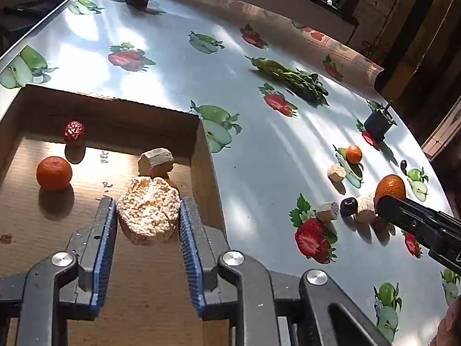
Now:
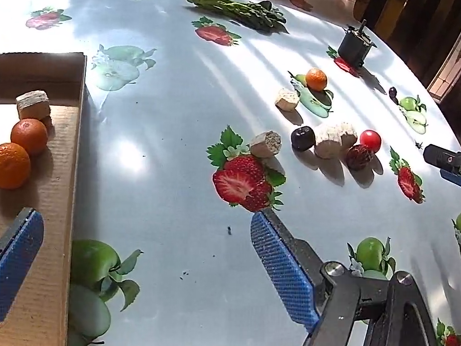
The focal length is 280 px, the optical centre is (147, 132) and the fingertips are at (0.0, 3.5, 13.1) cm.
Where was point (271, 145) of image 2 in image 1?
[334, 213]
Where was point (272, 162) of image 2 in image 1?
[329, 225]
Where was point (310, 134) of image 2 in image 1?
[355, 204]
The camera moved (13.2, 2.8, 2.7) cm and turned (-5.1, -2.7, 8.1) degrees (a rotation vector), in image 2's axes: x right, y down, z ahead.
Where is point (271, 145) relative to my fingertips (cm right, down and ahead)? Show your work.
Same point in image 1: (334, 213)
Lens distortion: too large to triangulate
Depth ≈ 24.0 cm
Right of the camera ≈ 11.4 cm
Down from the camera ≈ 1.2 cm
From the fingertips = (right, down, depth) − fingertips = (11.4, 1.2, 24.0) − (0.0, 3.5, 13.1) = (11.4, -2.3, 10.9) cm
If I closed now, would that point be between the fingertips? no
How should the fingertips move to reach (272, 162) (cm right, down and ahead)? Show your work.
Same point in image 1: (329, 225)
Lens distortion: too large to triangulate
Depth ≈ 25.3 cm
Right of the camera ≈ 12.1 cm
Down from the camera ≈ 3.0 cm
From the fingertips = (right, down, depth) − fingertips = (12.1, 3.0, 25.3) − (0.0, 3.5, 13.1) = (12.1, -0.5, 12.2) cm
If I closed now, would that point be between the fingertips? no
